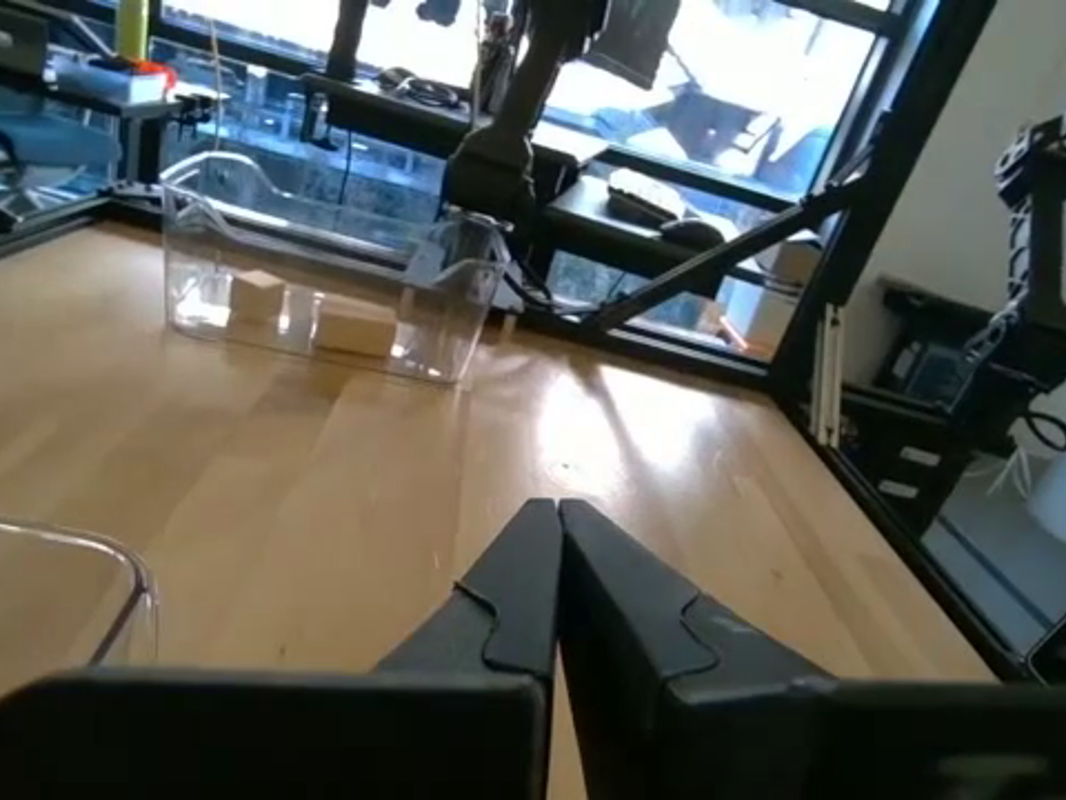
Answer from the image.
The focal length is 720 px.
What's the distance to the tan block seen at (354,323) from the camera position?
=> 55.7 cm
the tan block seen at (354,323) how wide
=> 6.0 cm
